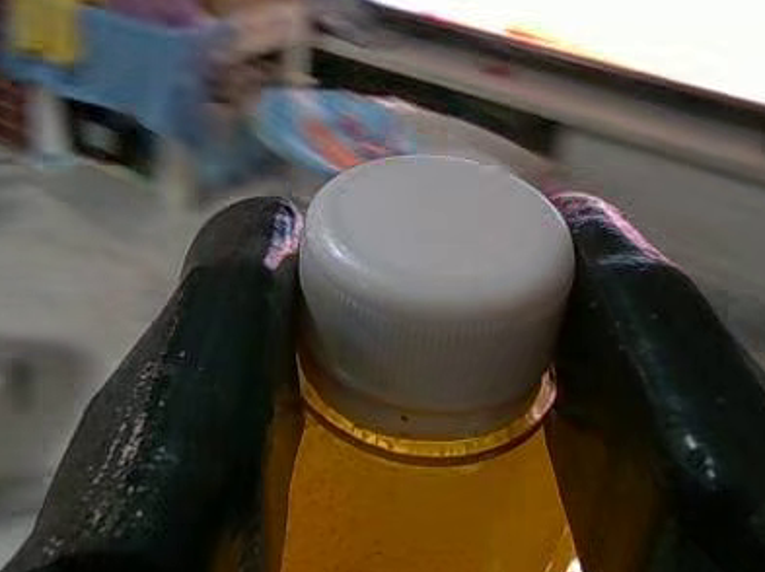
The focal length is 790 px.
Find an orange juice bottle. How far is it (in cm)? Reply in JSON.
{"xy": [429, 551], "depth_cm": 8.8}
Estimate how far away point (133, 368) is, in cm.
6.6
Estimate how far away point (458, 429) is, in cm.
7.9
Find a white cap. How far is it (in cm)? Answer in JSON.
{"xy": [438, 259], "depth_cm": 7.6}
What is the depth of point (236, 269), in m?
0.073
